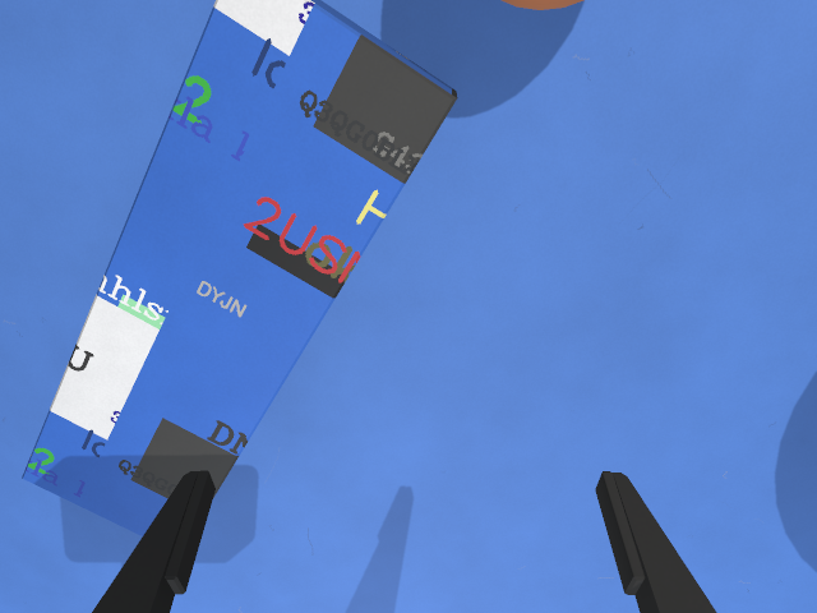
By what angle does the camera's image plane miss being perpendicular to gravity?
~23 degrees.
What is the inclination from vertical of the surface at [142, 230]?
~90 degrees.
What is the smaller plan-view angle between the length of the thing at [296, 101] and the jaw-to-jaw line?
~59 degrees.
